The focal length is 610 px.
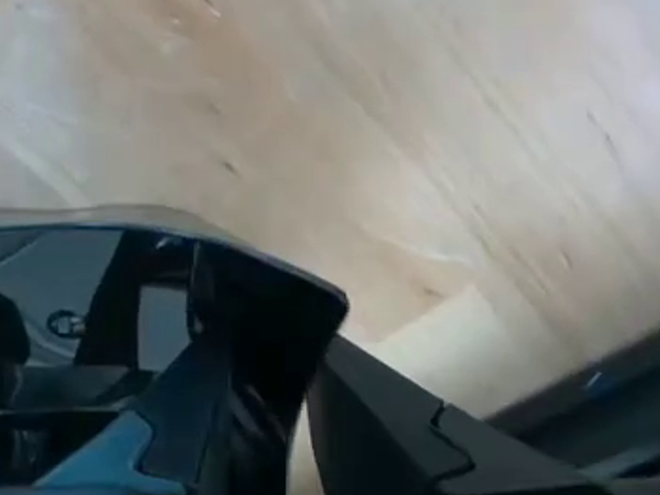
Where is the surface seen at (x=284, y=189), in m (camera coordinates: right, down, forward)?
(-0.008, -0.010, 0.109)

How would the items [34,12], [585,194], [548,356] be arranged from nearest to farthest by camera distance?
[34,12] → [585,194] → [548,356]

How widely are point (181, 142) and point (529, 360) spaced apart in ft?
0.29

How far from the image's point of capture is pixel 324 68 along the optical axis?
0.323 ft

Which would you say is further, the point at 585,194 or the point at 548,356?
the point at 548,356

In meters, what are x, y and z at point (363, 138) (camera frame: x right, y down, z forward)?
(0.005, -0.018, 0.106)

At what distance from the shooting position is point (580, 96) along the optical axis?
0.11m

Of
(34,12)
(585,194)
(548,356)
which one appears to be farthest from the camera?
(548,356)

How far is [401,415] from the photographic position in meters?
0.07

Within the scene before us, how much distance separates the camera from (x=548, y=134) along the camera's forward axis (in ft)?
0.36

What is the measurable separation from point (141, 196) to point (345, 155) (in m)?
0.04

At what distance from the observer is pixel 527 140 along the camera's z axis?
110 mm

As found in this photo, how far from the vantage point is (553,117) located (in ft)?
0.36

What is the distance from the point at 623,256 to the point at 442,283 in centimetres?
3.4

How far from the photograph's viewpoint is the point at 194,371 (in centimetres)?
8.3

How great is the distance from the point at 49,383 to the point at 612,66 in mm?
119

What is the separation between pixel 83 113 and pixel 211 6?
0.03m

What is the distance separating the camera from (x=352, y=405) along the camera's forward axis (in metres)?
0.08

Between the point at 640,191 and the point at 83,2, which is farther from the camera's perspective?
the point at 640,191

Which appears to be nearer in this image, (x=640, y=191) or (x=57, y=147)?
(x=57, y=147)

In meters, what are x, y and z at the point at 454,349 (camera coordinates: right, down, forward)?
(0.025, 0.022, 0.136)

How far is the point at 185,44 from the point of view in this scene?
9.3 centimetres
